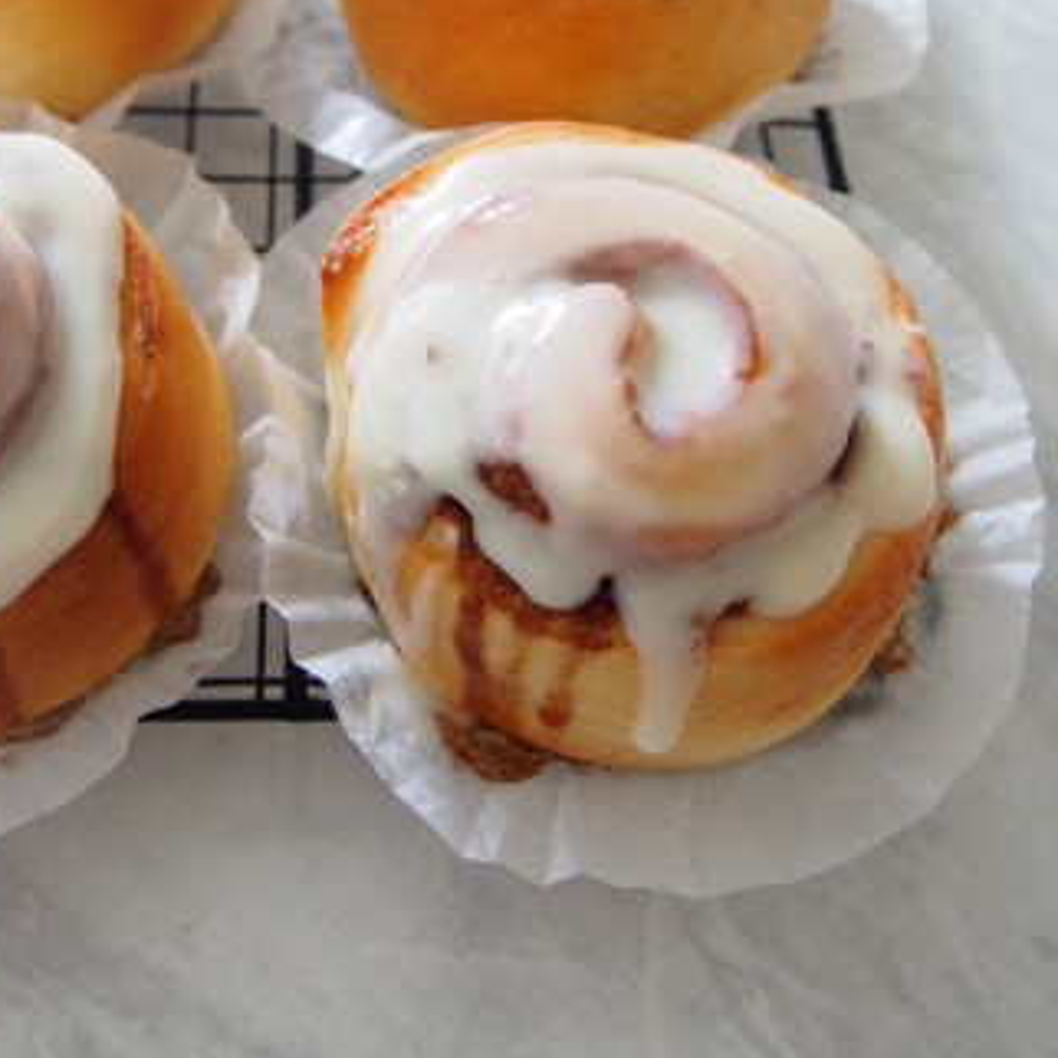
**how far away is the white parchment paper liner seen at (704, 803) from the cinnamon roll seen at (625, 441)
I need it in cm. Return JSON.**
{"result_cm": 6.2}

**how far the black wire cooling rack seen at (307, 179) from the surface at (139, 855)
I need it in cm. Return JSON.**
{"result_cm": 12.6}

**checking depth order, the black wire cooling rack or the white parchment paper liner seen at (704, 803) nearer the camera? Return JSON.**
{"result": "white parchment paper liner"}

